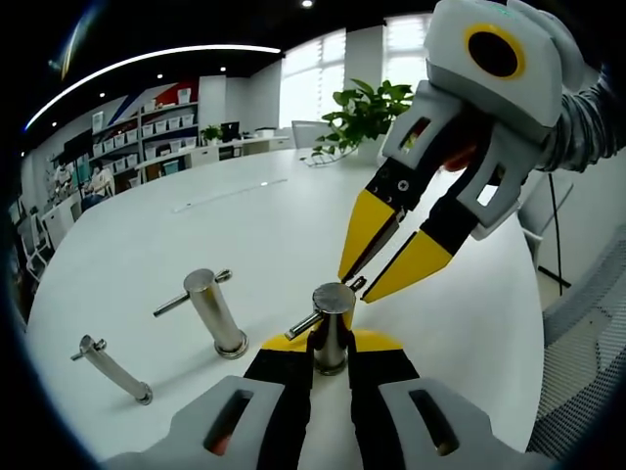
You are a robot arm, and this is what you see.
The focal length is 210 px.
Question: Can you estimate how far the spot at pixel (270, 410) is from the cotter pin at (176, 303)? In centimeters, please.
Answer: Looks like 7.6 centimeters.

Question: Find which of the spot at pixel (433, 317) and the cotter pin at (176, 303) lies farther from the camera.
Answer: Probably the spot at pixel (433, 317).

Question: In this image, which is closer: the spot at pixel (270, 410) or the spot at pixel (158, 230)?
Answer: The closer one is the spot at pixel (270, 410).

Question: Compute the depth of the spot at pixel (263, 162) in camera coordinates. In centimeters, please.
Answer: 78.7 centimeters or so.

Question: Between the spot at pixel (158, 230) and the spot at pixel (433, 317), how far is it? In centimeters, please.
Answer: They're about 40.4 centimeters apart.

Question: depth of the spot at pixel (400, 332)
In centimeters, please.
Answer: Roughly 14.3 centimeters.

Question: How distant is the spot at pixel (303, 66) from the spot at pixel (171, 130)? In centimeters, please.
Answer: roughly 310.9 centimeters

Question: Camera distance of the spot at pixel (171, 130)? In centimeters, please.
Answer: The camera is 312.7 centimeters from the spot at pixel (171, 130).

